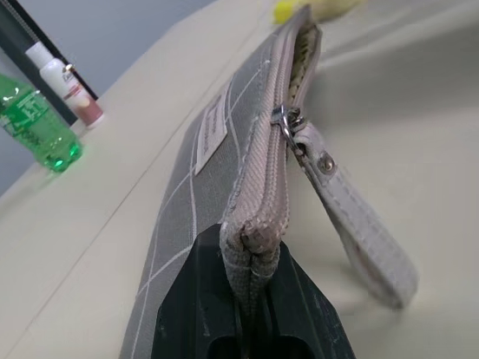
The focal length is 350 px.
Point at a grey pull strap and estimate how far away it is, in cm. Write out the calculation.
Position in the image: (379, 260)
Edges: (336, 229), (369, 206)
Apparent size = √((369 − 336)² + (229 − 206)²) = 40 px
Physical size ≈ 1.1 cm
Distance from the camera = focal length × physical size ÷ apparent size = 350 × 1.1 ÷ 40 = 9.6 cm
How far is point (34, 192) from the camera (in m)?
0.498
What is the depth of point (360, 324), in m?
0.113
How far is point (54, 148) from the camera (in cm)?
47.2
